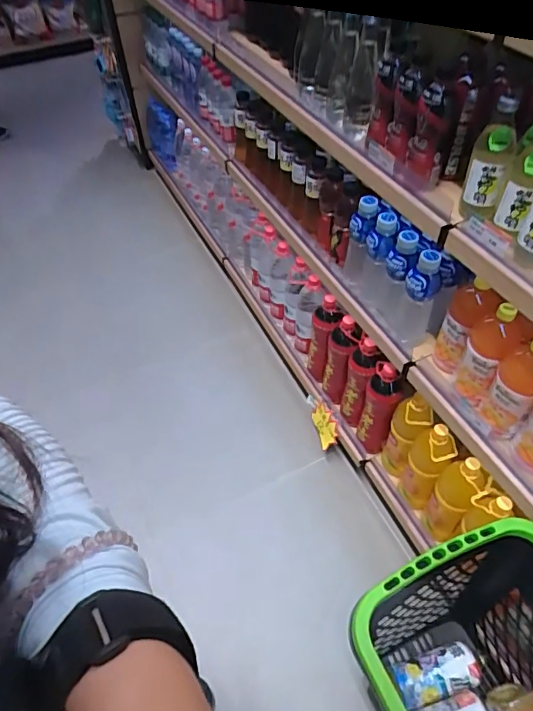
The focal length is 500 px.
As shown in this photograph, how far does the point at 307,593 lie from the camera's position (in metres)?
1.47

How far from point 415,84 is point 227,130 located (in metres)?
1.41

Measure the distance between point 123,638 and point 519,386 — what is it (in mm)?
833

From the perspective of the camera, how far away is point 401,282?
1053 millimetres

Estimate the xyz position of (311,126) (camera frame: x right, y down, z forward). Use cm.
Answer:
(12.0, -60.8, 132.6)

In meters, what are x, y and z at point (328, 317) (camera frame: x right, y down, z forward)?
(0.176, -0.108, 1.417)

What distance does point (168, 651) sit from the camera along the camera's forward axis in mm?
193

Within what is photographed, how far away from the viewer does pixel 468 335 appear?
37.49 inches

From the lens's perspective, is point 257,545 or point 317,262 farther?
point 257,545

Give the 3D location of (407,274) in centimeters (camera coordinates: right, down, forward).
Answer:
(28.9, -16.5, 102.4)

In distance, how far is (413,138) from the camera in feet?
2.75

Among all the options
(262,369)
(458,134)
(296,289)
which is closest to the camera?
(458,134)

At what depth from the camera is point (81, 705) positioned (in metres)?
0.17

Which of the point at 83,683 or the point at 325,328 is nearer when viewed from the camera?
the point at 83,683

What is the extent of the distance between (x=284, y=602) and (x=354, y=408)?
62.2 cm

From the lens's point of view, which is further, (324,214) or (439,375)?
(324,214)

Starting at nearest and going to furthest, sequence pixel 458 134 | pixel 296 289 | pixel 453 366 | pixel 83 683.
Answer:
pixel 83 683 → pixel 458 134 → pixel 453 366 → pixel 296 289

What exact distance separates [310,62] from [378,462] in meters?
0.99

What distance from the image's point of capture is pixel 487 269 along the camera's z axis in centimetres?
84.6

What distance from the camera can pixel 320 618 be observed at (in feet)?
4.63

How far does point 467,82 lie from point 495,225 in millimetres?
233

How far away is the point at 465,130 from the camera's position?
0.82 meters

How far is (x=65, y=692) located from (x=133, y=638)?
0.03m
